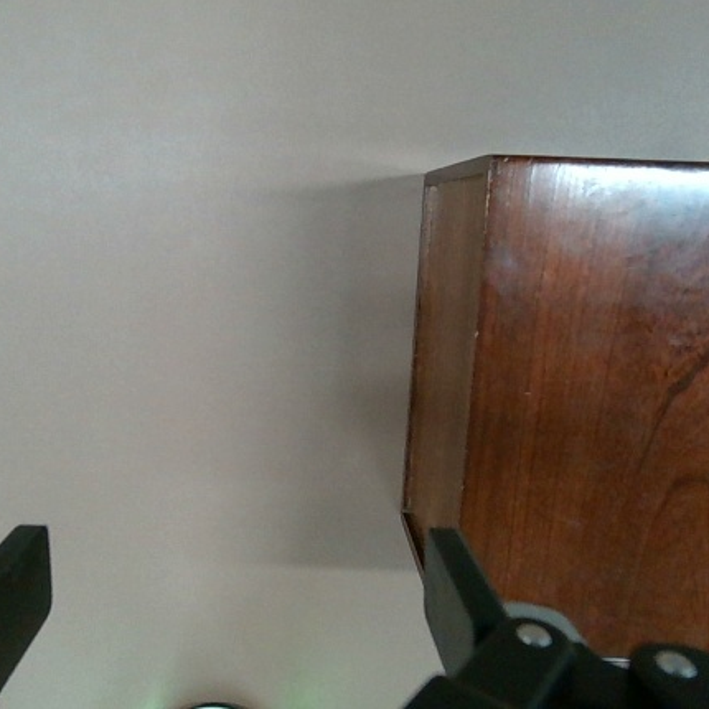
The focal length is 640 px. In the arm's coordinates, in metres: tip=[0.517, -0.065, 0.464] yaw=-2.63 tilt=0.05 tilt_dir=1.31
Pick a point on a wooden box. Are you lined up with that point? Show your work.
Wooden box: at (604, 432)
Spot straight below the gripper: (285, 322)
Error right in the picture ~ 0.215 m
Error up in the picture ~ -0.048 m
Picture right, in the arm's axes = (cos(yaw), sin(yaw)) = (cos(-2.63), sin(-2.63)) = (-0.872, -0.490)
Picture up, in the arm's axes = (-sin(yaw), cos(yaw)) = (0.490, -0.872)
Move = error right * picture right + error up * picture up = 0.215 * (-0.872, -0.490) + (-0.048) * (0.490, -0.872) = (-0.211, -0.063) m
Target = tip + move = (0.517, -0.065) + (-0.211, -0.063) = (0.306, -0.128) m
Distance to move = sqrt((-0.211)**2 + (-0.063)**2) = 0.220 m
Lined up (within 0.02 m)? 0.220 >= 0.02, so no
